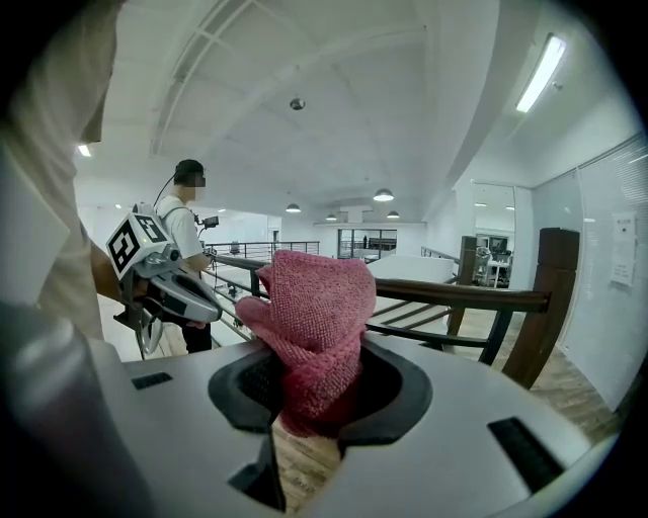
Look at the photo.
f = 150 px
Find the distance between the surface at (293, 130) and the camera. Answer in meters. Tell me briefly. The estimated depth of the surface at (293, 130) from the camera is 2.971m.
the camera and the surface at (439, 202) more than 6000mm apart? no
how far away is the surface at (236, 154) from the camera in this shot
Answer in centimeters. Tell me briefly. Measured from the camera, the surface at (236, 154) is 353.8cm away.
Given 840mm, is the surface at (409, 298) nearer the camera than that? yes
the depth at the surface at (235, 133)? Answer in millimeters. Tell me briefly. Looking through the camera, the surface at (235, 133) is about 2762mm away.
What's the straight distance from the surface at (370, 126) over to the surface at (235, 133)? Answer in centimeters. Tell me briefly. The distance from the surface at (370, 126) to the surface at (235, 133) is 313.5cm.
